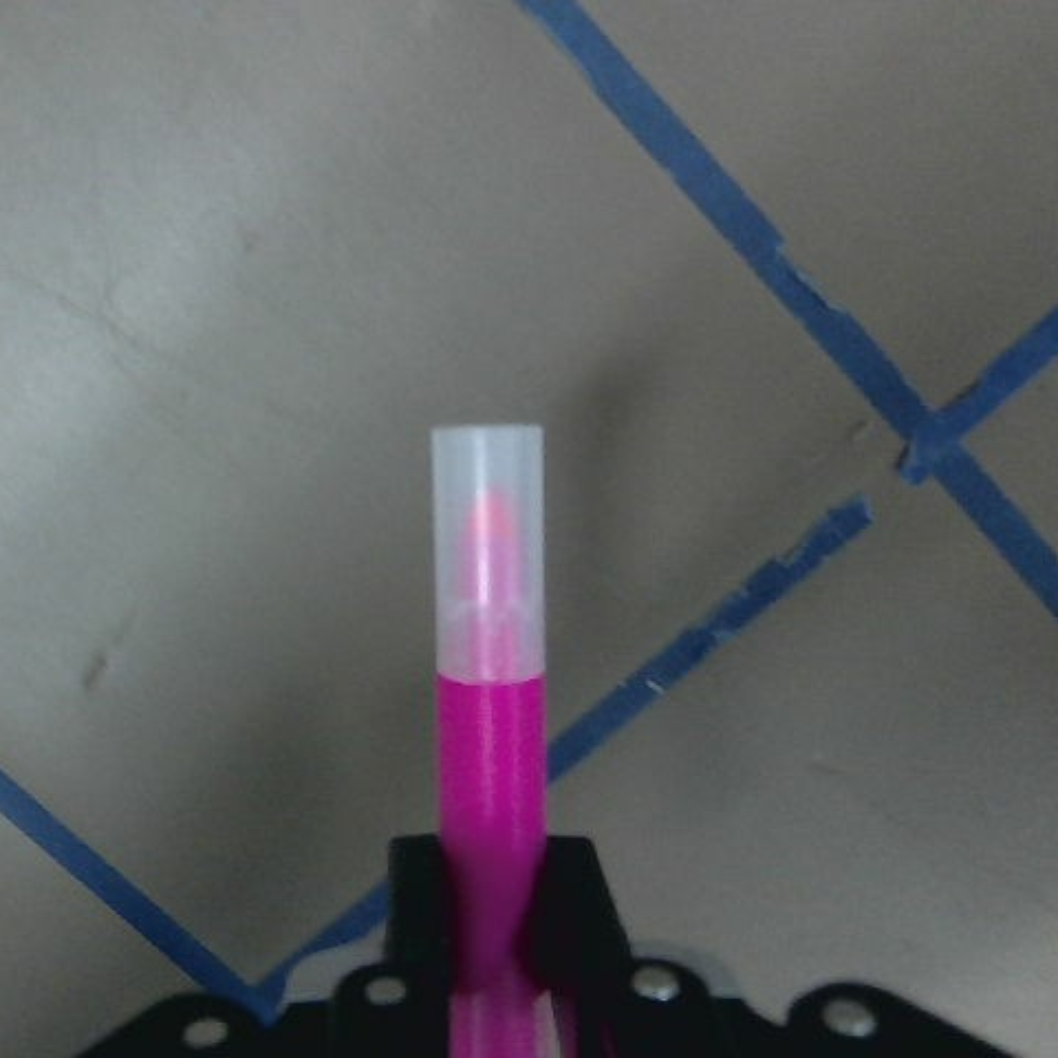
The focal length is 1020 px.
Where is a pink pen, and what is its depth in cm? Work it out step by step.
Pixel: (486, 463)
Endpoints: (441, 742), (543, 741)
Apparent size = sqrt((543 - 441)**2 + (742 - 741)**2) = 102 px
Actual size ~ 1.4 cm
Distance from the camera = focal length * actual size / apparent size = 1020 * 1.4 / 102 = 14.0 cm
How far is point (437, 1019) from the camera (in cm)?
10.7
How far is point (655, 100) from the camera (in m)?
0.236
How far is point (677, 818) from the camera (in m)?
0.279
